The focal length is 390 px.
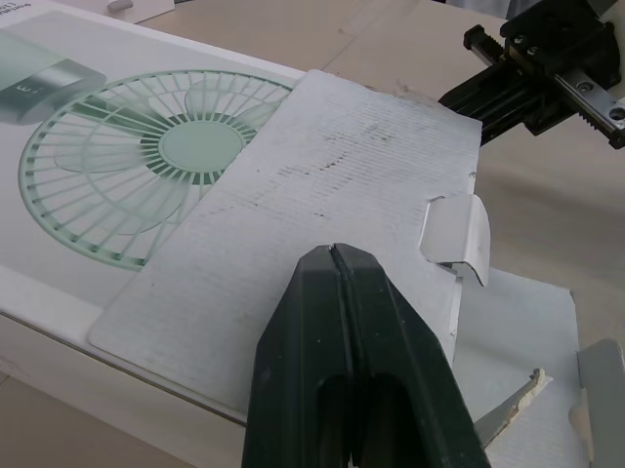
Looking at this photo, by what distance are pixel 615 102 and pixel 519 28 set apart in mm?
55

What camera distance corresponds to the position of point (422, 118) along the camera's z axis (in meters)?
0.160

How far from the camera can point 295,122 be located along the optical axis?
14.9 cm

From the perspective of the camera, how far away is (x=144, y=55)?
17.7cm

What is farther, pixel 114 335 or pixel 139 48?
pixel 139 48

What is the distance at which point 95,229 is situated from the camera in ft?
0.344

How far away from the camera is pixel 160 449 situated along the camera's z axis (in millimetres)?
135

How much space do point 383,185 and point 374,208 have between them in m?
0.012

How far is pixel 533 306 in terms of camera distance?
20.3cm

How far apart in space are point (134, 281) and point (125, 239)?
0.053ft

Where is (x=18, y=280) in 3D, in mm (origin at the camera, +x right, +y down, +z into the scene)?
(-72, 11, 93)

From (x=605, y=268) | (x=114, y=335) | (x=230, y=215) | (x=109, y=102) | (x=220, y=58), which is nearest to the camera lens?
(x=114, y=335)

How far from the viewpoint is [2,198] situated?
10.9 cm

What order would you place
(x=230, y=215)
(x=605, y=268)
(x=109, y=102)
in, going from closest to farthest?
(x=230, y=215) → (x=109, y=102) → (x=605, y=268)

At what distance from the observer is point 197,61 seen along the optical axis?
17.7 cm

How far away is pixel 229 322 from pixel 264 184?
0.050 meters

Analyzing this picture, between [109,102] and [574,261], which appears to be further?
[574,261]

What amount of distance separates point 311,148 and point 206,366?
0.085 m

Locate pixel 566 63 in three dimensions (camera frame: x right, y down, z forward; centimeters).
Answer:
(11.7, -7.8, 17.1)

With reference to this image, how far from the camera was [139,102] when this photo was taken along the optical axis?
5.86 inches

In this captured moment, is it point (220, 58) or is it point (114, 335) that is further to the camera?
point (220, 58)

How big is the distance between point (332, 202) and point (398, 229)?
0.022 metres

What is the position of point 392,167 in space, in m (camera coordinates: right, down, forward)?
(0.029, -0.024, 0.137)
